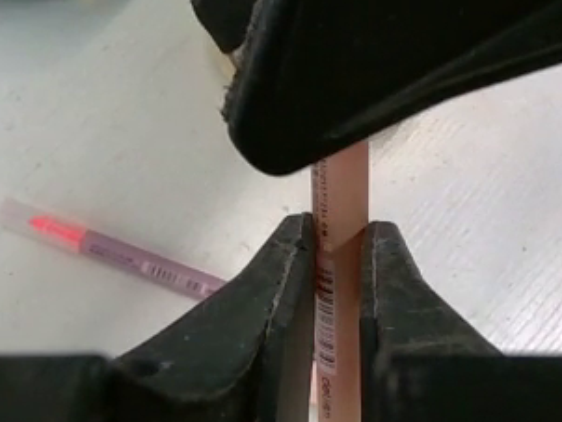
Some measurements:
Give me the depth of the surface at [211, 144].
0.343 metres

What's the camera depth reading for the surface at [40, 132]?
0.348 metres

Can you measure the surface at [185, 380] to the surface at [40, 132]?
0.298 metres

What's the depth to the surface at [123, 23]?
0.357 metres

What's the camera depth reading for the surface at [523, 118]?
0.339 metres

If I'm looking through this camera, how far away is the surface at [185, 380]?
0.072 metres

If you measured straight from the surface at [153, 300] to the surface at [389, 38] with a ruler, what would you get?
0.253 metres

What distance separates the surface at [389, 38] from the camera?
0.095 metres

